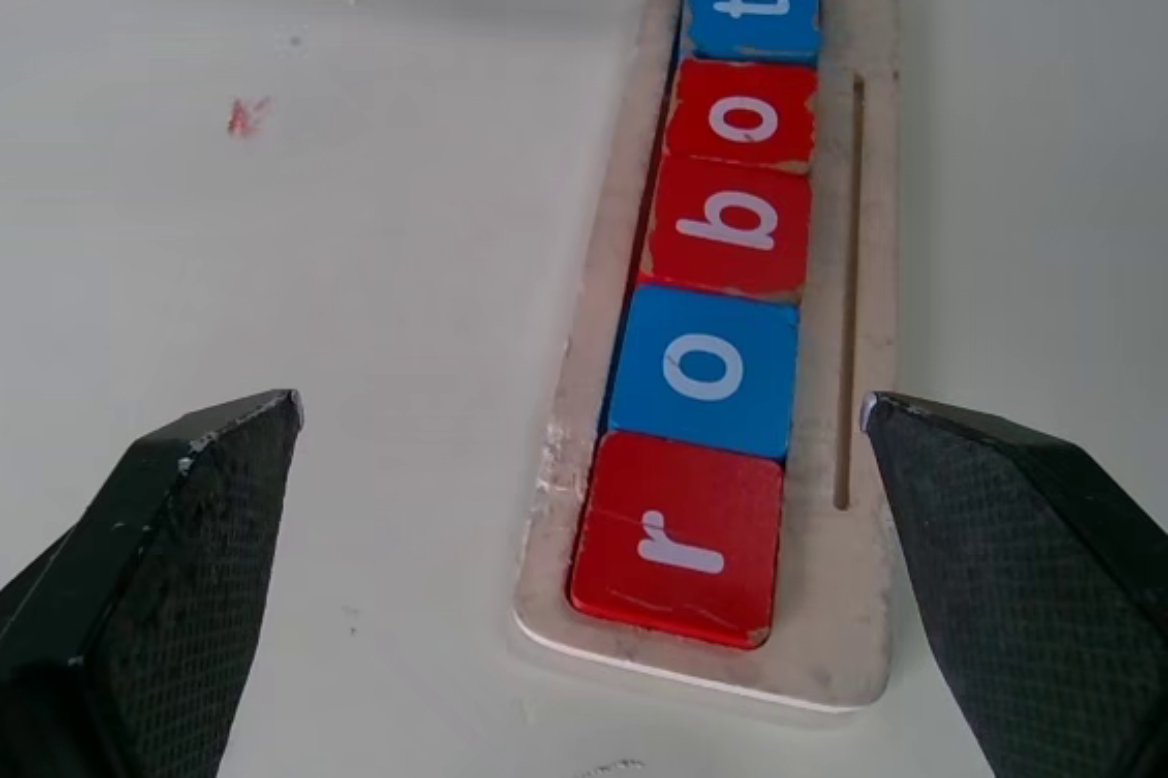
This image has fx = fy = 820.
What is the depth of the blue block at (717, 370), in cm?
14.2
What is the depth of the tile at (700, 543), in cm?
12.5
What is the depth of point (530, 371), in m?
0.16
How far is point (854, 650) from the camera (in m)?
0.12
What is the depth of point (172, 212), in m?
0.18
